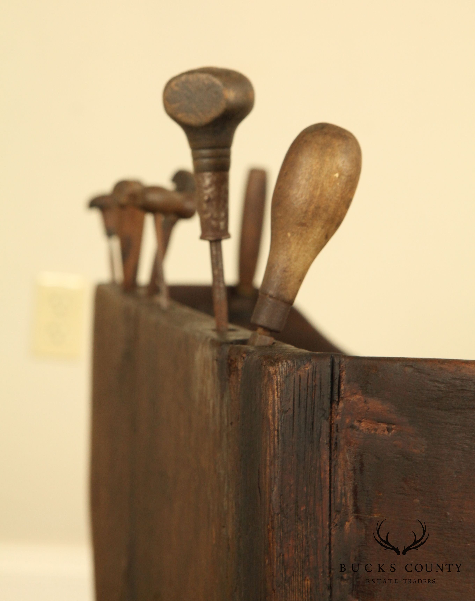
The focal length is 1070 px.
The distance between the lens and the surface at (x=449, y=152) is 142 cm.
The distance between the lens and the hand tool near (x=210, y=152) is 56 cm.
The image puts the electrical outlet plate at a depth of 147 cm.
Between the surface at (x=460, y=503) and the surface at (x=172, y=16), the more distant from the lens is the surface at (x=172, y=16).
Looking through the camera, the surface at (x=436, y=261) is about 147 cm away.
A string stretched from the hand tool near (x=210, y=152) to the electrical outlet plate near (x=59, y=315) would measure 94 cm.
